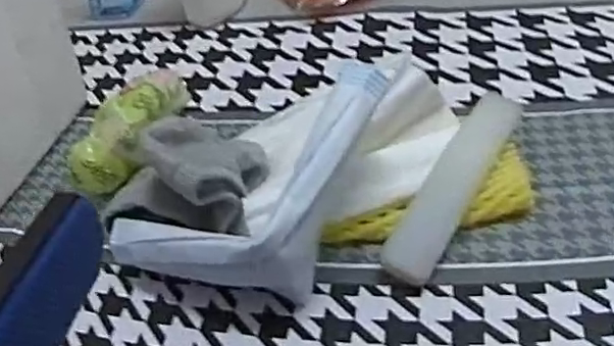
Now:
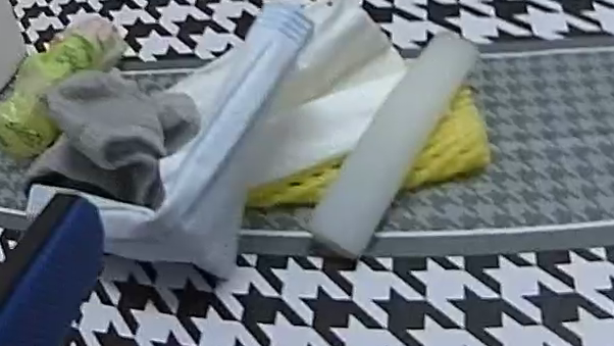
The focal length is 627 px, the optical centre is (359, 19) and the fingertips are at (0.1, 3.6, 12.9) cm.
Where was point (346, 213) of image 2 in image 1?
[412, 247]
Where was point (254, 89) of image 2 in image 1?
[341, 136]
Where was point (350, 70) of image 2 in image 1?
[410, 125]
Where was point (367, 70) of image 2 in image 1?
[425, 125]
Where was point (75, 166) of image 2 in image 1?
[162, 202]
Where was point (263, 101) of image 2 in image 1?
[349, 147]
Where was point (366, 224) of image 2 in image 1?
[430, 256]
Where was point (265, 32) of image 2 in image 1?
[349, 87]
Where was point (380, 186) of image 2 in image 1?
[441, 224]
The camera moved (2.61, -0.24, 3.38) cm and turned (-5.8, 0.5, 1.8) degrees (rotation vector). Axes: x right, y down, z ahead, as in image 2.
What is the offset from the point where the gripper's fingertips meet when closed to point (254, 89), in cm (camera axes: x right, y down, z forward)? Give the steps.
In image 1: (341, 136)
Lens distortion: small
Corrected for the turn = (341, 136) rotated by (5.8, -0.5, -1.8) degrees = (338, 72)
Shift in x = 338 - 254 = 84 px
Pixels from centre = 338 - 359 = -21 px
Depth = (focal length * move right - pixels from centre * move ahead) / shift = (627 * 2.61 - (-21) * 3.38) / 84 = (1636.47 - (-70.98)) / 84 = 1707.45 / 84 = 20.3 cm
Right of the camera = (x - centre x) * depth / focal length = (254 - 359) * 20.3 / 627 = -3.4 cm
Down from the camera = (y - centre y) * depth / focal length = (89 - 19) * 20.3 / 627 = 2.3 cm
Offset = (right, down, depth) - fingertips = (-3.4, 2.3, 20.3) - (0.1, 3.6, 12.9) = (-3.5, -1.3, 7.4) cm
Between the fingers? no
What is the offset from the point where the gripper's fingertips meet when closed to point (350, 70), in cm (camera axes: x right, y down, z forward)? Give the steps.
In image 1: (410, 125)
Lens distortion: small
Corrected for the turn = (410, 125) rotated by (5.8, -0.5, -1.8) degrees = (406, 59)
Shift in x = 406 - 350 = 56 px
Pixels from centre = 406 - 359 = 47 px
Depth = (focal length * move right - pixels from centre * move ahead) / shift = (627 * 2.61 - 47 * 3.38) / 56 = (1636.47 - 158.86) / 56 = 1477.61 / 56 = 26.4 cm
Right of the camera = (x - centre x) * depth / focal length = (350 - 359) * 26.4 / 627 = -0.4 cm
Down from the camera = (y - centre y) * depth / focal length = (70 - 19) * 26.4 / 627 = 2.1 cm
Offset = (right, down, depth) - fingertips = (-0.4, 2.1, 26.4) - (0.1, 3.6, 12.9) = (-0.5, -1.5, 13.5) cm
Between the fingers? no
